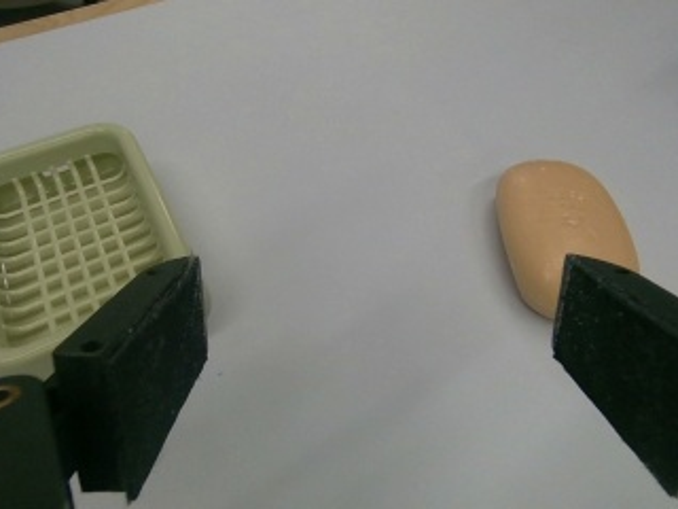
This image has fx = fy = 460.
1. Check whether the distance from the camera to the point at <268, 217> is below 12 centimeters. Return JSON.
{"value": false}
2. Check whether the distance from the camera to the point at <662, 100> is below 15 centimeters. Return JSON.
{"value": false}
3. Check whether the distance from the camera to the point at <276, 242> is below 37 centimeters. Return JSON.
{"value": true}
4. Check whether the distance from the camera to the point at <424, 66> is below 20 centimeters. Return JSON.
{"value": false}
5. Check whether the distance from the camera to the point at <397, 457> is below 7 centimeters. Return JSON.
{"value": false}
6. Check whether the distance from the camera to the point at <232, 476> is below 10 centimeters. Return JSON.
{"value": false}
